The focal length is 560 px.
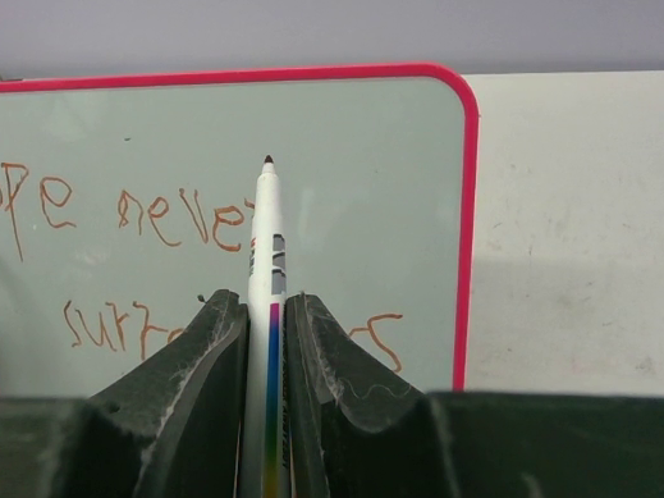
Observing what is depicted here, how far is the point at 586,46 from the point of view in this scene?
656 millimetres

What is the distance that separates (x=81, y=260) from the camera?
1.120 feet

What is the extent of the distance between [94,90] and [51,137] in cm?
4.5

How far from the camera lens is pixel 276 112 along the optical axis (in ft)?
0.900

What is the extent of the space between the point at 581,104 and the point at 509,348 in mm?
327

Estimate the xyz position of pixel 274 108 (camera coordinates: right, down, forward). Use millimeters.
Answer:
(-29, -70, 274)

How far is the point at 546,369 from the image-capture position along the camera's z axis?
433 millimetres

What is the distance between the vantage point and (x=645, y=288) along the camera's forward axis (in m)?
0.468

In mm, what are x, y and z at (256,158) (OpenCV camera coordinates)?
(-40, -47, 286)

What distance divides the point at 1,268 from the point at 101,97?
15.4 centimetres

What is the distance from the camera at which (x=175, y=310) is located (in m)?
0.335

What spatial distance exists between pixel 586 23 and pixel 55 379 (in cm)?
64.3

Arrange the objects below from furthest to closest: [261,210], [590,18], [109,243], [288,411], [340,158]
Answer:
[590,18] → [109,243] → [340,158] → [261,210] → [288,411]

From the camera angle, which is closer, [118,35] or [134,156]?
[134,156]

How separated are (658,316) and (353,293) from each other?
0.927 ft

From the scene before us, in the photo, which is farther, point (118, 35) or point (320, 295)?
point (118, 35)

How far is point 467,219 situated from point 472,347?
0.692ft

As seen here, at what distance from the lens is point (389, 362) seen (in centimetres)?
30.9

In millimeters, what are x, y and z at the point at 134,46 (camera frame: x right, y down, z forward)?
(-298, -306, 804)

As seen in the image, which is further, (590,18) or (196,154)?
(590,18)

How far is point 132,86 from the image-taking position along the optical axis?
29.0 cm

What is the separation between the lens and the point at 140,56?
2.680 ft

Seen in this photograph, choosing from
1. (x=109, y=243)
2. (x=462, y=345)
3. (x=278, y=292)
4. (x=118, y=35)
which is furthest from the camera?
(x=118, y=35)
